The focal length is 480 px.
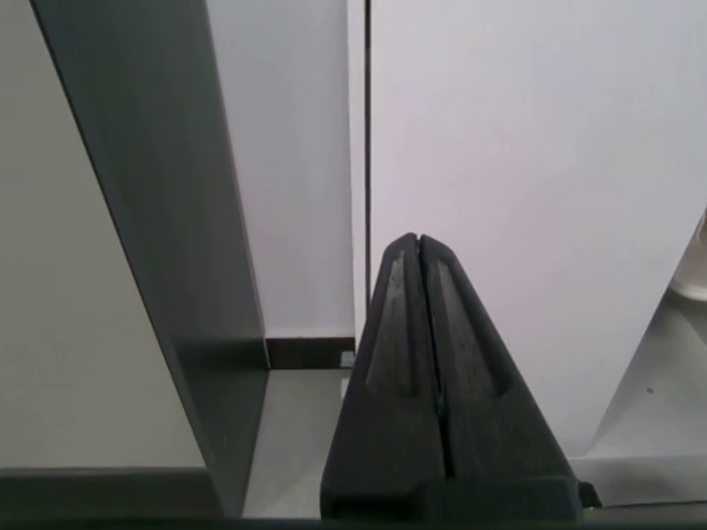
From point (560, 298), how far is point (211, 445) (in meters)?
0.388

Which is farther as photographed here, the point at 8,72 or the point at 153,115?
the point at 153,115

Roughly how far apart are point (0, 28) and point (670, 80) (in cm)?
37.8

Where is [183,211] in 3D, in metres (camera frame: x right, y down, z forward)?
(-0.153, -0.048, 0.448)

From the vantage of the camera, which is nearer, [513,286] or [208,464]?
[513,286]

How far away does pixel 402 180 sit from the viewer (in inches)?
12.69

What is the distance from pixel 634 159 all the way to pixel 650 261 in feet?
0.313

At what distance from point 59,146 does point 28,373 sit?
24.0 cm

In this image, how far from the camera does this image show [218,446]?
0.552m

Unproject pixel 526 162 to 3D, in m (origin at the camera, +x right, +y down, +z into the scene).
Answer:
(0.114, -0.067, 0.314)

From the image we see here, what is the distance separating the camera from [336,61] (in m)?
0.543

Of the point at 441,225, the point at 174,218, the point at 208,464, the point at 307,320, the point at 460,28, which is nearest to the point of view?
the point at 460,28

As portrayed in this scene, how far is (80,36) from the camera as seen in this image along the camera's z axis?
0.949 feet

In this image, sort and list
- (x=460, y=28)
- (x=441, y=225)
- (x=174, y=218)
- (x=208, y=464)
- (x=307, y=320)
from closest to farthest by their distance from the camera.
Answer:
(x=460, y=28)
(x=441, y=225)
(x=174, y=218)
(x=208, y=464)
(x=307, y=320)

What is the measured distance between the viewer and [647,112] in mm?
294

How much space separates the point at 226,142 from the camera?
0.575 m

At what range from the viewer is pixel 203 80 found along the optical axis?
0.498 meters

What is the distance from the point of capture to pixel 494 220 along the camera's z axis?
0.341m

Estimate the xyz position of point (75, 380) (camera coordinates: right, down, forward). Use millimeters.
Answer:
(-249, 104, 450)

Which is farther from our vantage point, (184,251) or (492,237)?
(184,251)

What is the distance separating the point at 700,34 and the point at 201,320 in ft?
1.498

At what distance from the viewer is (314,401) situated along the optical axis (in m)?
0.786

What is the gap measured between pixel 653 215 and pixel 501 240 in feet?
0.360
